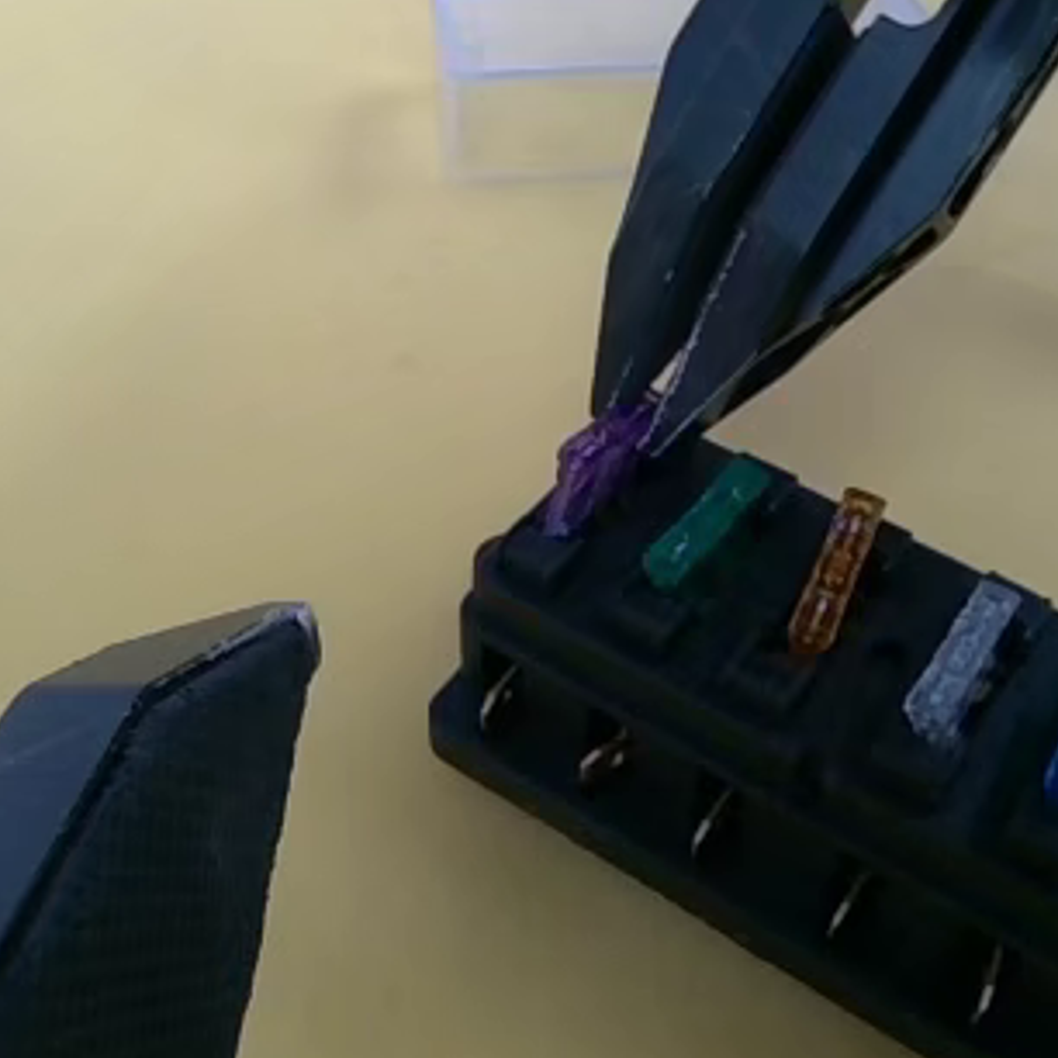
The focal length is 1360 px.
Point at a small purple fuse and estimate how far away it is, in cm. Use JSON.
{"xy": [599, 454], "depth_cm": 16.2}
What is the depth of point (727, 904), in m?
0.15
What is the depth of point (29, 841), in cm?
6.5
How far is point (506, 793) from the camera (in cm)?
16.9
